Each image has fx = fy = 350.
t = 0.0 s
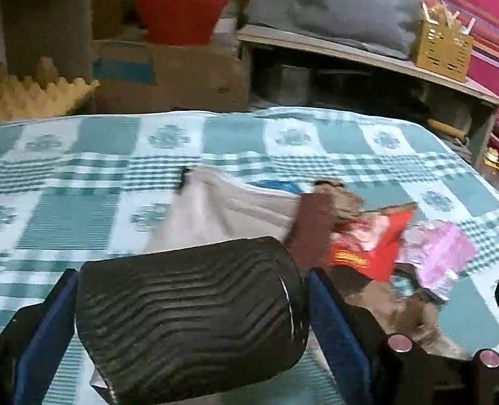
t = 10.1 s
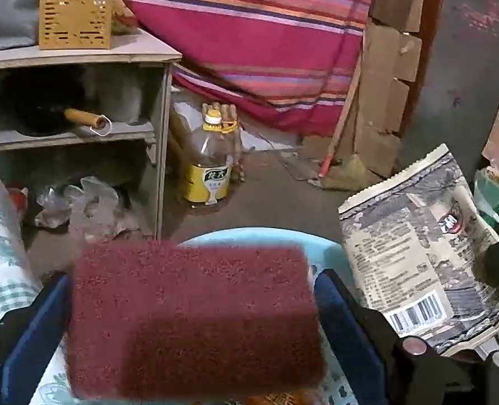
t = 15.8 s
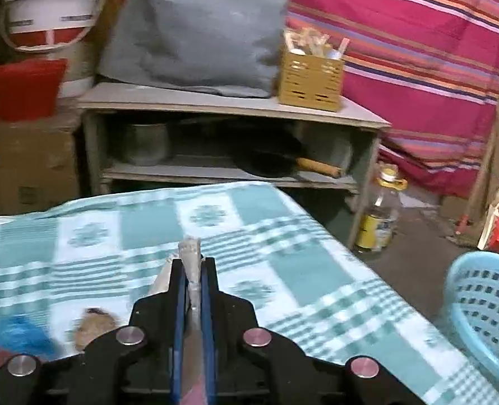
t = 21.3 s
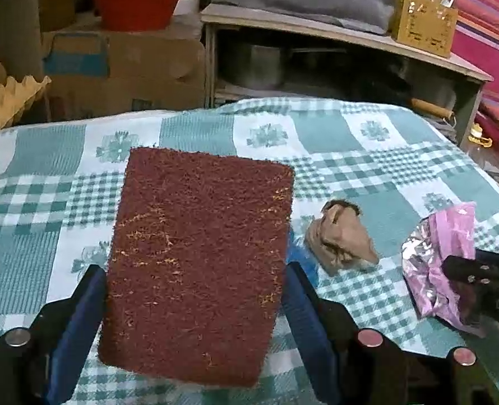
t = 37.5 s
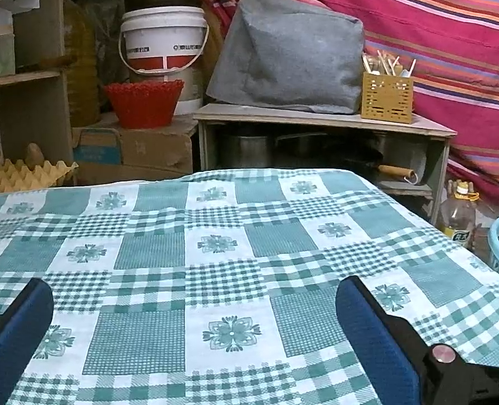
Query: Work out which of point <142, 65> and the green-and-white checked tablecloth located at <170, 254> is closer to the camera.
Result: the green-and-white checked tablecloth located at <170, 254>
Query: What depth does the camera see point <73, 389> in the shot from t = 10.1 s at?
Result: 85 mm
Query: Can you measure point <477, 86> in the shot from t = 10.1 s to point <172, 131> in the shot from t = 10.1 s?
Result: 1257 mm
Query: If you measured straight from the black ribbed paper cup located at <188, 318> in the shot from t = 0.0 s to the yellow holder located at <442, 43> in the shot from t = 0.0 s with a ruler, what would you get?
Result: 960 mm
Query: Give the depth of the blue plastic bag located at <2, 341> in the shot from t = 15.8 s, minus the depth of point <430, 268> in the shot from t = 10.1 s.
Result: 28 mm
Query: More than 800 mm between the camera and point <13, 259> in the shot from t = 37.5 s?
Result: no
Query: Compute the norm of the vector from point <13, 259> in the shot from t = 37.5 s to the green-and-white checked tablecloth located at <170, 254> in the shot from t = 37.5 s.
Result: 201 mm
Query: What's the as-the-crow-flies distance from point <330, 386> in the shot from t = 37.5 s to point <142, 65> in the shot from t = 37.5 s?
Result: 1078 mm
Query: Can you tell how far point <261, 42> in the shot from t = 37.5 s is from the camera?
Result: 953 mm
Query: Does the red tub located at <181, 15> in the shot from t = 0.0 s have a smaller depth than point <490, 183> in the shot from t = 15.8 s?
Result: yes
